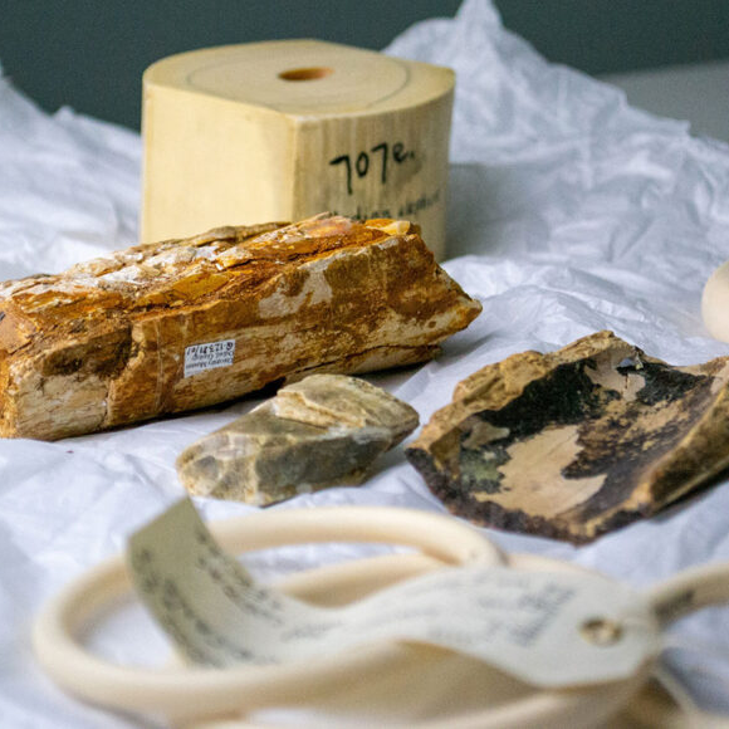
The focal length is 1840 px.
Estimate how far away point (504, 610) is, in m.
0.344
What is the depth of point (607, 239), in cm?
63.4
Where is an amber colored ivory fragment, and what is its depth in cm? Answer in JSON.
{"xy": [184, 326], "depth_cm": 45.8}
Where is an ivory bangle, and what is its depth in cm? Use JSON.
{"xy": [243, 679], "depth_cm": 33.4}
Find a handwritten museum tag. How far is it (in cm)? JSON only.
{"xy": [407, 608], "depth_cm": 34.9}
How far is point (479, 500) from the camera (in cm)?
41.9
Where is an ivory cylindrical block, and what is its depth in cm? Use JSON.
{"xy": [293, 138], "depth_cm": 56.3}
